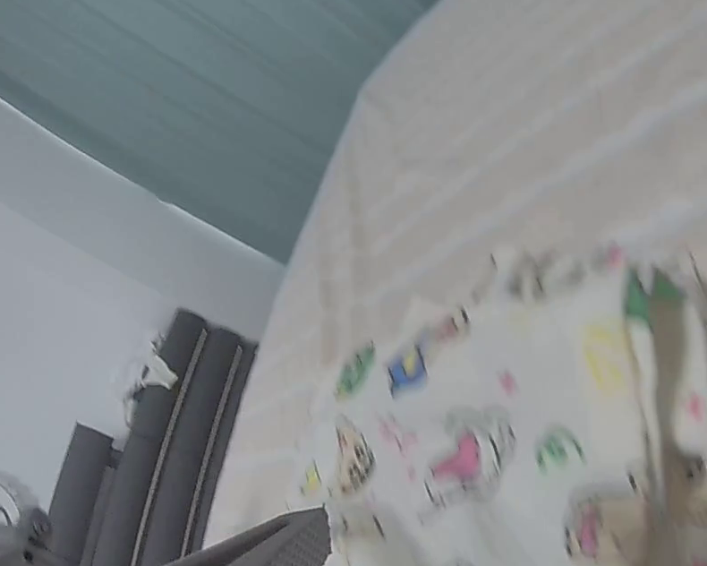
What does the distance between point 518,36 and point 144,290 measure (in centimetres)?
205.6

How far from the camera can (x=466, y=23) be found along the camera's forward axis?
723mm

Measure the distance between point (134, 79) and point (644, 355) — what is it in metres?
2.16

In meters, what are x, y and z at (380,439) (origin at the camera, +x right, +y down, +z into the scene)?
(0.012, 0.084, 0.248)

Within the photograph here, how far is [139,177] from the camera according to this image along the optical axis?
2271 millimetres

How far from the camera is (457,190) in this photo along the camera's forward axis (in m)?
0.41

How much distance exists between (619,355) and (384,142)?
0.68 metres

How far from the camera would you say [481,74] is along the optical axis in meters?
0.52

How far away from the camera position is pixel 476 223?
13.58 inches

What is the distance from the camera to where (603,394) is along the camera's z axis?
4.88 inches

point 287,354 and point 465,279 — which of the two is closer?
point 465,279

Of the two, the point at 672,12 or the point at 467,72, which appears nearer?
the point at 672,12

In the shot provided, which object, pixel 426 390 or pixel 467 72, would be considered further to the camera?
pixel 467 72

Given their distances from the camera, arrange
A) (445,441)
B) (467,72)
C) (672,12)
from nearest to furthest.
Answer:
1. (445,441)
2. (672,12)
3. (467,72)

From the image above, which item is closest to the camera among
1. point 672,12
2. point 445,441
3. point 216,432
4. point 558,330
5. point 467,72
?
point 558,330

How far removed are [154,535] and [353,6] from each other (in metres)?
2.02

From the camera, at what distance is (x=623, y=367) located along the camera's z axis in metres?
0.12

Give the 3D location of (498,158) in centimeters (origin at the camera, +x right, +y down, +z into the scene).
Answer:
(11.5, -10.4, 36.3)

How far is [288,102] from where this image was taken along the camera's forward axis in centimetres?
181.5

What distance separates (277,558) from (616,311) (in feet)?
0.35

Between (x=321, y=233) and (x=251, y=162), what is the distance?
1424 mm

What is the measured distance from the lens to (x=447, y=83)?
0.61m

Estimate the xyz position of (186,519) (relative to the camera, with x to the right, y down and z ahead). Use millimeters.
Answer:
(-711, 905, 1796)
